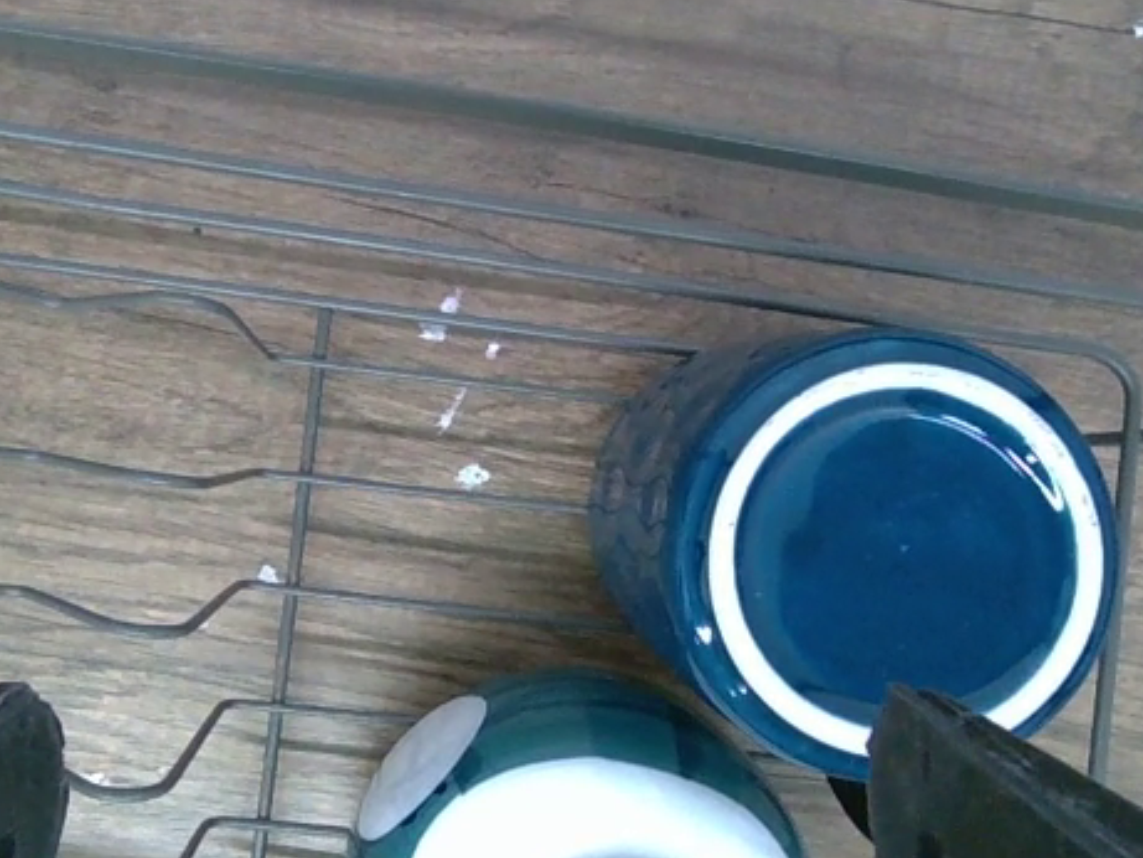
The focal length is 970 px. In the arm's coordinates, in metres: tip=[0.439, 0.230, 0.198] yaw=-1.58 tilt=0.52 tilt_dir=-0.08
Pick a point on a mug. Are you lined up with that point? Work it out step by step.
Mug: pixel (564, 831)
Going straight down, the gripper lands at: (438, 570)
Gap right in the image ≈ 0.024 m
Gap up in the image ≈ -0.046 m
Image right, in the arm's axes = (cos(yaw), sin(yaw)) = (cos(-1.58), sin(-1.58)) = (-0.009, -1.000)
Image up, in the arm's axes = (-sin(yaw), cos(yaw)) = (1.000, -0.009)
Move = gap right × image right + gap up × image up = 0.024 × (-0.009, -1.000) + (-0.046) × (1.000, -0.009) = (-0.046, -0.024) m
Goal = tip + move = (0.439, 0.230) + (-0.046, -0.024) = (0.393, 0.206) m
Length of the move = √((-0.046)² + (-0.024)²) = 0.052 m
Lined up (within 0.02 m)? 0.052 ≥ 0.02, so no
